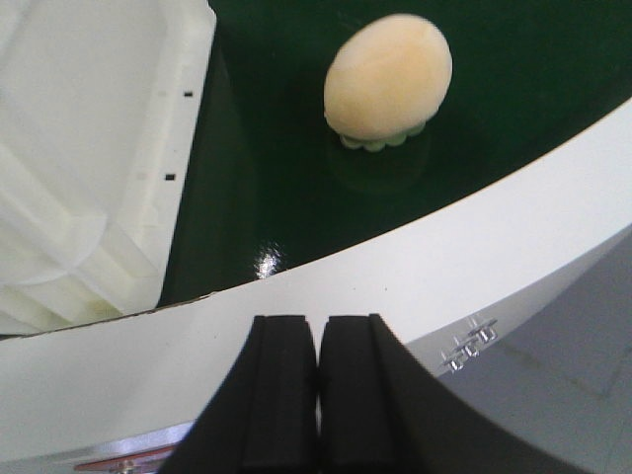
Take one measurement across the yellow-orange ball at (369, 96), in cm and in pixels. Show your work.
Real size ≈ 9.8 cm
Opposite edges: (329, 127), (444, 39)
Apparent size = √((444 - 329)² + (127 - 39)²) = 145 px
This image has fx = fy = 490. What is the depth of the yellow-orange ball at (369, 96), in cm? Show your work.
Depth = focal length × real size / apparent size = 490 × 9.8 / 145 = 33.1 cm
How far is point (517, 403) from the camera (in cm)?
101.2
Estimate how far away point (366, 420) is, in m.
0.080
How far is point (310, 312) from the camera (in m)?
0.268
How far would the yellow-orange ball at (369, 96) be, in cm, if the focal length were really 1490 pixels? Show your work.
Depth = focal length × real size / apparent size = 1490 × 9.8 / 145 = 100.7 cm
